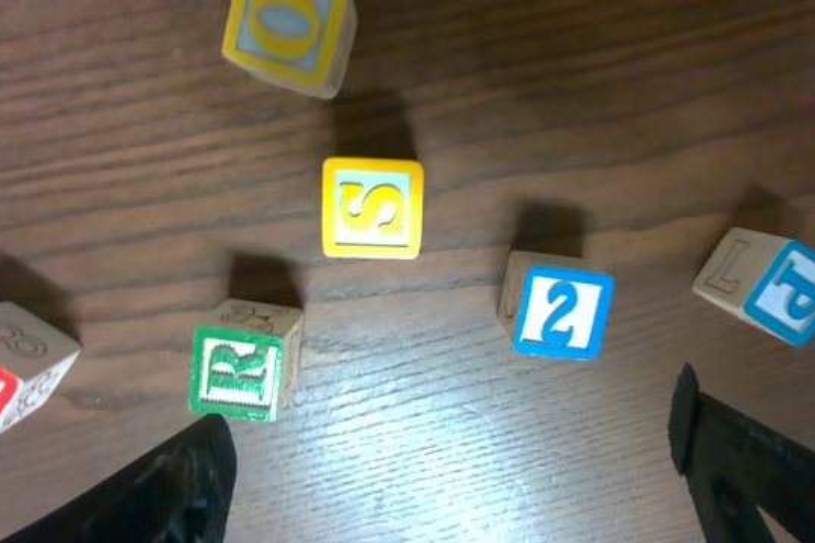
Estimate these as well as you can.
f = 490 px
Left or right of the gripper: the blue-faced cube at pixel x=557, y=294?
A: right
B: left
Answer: A: right
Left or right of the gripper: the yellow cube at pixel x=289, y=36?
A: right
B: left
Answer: B: left
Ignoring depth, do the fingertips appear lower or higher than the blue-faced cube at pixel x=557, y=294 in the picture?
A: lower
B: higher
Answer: A: lower
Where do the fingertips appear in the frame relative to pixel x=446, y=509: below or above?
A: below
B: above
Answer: B: above
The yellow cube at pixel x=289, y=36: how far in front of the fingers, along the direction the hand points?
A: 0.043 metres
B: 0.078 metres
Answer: B: 0.078 metres
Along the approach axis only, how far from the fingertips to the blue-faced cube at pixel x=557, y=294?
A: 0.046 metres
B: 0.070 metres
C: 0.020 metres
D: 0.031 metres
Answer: B: 0.070 metres
